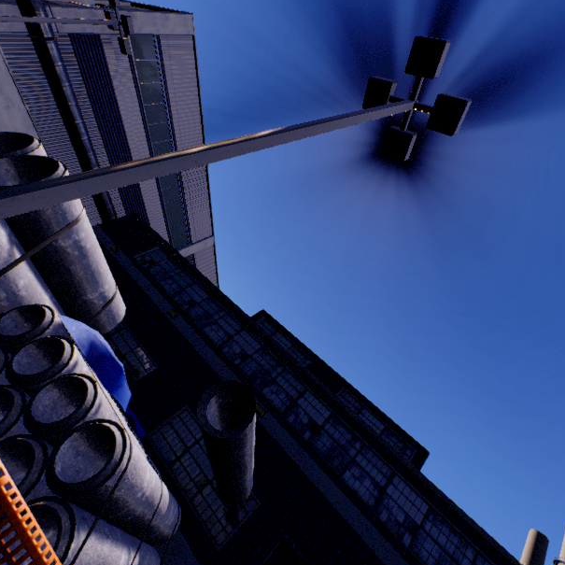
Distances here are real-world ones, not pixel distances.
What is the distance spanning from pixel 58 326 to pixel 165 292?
327 inches

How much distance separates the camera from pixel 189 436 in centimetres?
1016

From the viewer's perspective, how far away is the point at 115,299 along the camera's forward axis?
34.8 ft

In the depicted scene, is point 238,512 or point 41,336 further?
point 238,512

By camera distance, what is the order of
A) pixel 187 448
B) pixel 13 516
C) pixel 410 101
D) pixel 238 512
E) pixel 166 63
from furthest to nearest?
pixel 166 63 → pixel 187 448 → pixel 238 512 → pixel 410 101 → pixel 13 516

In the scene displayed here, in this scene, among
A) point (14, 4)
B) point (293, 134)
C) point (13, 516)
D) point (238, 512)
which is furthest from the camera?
point (14, 4)

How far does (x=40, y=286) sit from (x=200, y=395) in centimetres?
612

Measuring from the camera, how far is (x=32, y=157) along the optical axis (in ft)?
26.4

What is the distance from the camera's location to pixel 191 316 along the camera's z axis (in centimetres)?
1384

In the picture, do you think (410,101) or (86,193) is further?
(410,101)

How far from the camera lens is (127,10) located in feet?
51.5

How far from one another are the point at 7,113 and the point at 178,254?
10.5 meters

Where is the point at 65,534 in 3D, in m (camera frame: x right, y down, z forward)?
(-2.73, 3.18, 3.82)

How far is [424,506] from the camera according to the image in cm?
923

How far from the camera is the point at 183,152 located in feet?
12.0

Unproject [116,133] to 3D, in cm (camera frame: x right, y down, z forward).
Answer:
(-1031, -927, 1855)

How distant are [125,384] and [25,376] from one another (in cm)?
345

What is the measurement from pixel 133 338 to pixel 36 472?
8933 millimetres

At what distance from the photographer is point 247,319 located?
13641 millimetres

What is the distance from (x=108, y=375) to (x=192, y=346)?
5.17m

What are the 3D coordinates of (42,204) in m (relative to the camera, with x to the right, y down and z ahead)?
(-2.28, -0.75, 2.86)

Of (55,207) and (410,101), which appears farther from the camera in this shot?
(55,207)

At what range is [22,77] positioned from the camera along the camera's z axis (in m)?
14.5
